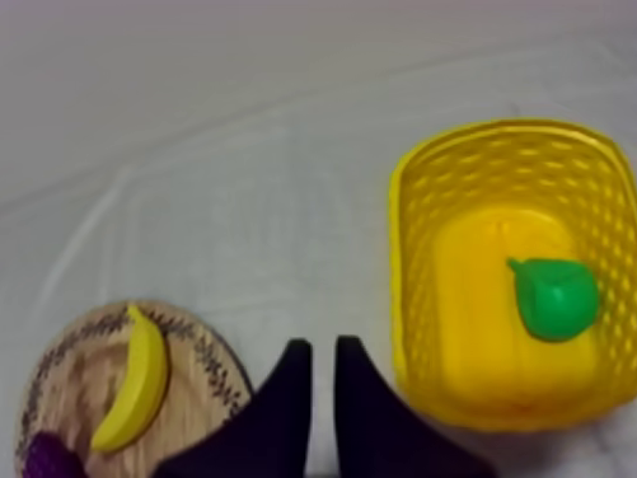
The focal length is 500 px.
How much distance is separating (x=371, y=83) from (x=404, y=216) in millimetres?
243

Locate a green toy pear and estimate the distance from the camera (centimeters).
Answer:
(554,299), 33.1 centimeters

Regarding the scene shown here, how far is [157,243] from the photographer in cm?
52.0

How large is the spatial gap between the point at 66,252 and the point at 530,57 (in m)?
0.601

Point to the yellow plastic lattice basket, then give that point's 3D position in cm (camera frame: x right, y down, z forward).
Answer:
(500, 159), at (14.7, -6.5, 38.0)

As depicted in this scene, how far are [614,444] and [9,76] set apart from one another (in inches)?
28.66

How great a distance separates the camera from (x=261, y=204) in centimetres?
50.4

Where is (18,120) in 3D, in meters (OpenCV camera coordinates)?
(-0.393, -0.154, 0.546)

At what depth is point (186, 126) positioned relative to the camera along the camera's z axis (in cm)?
58.2

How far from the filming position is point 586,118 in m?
0.447

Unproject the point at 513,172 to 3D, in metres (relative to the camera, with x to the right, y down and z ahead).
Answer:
(0.163, -0.056, 0.389)

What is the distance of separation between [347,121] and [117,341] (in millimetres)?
335

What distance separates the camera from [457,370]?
37.5 centimetres

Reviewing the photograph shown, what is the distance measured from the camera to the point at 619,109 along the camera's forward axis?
0.441m

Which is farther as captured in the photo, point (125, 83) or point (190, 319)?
point (125, 83)

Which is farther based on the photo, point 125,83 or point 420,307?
point 125,83

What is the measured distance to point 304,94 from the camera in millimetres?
559

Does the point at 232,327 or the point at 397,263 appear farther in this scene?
the point at 232,327

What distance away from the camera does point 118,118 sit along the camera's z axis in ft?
1.867
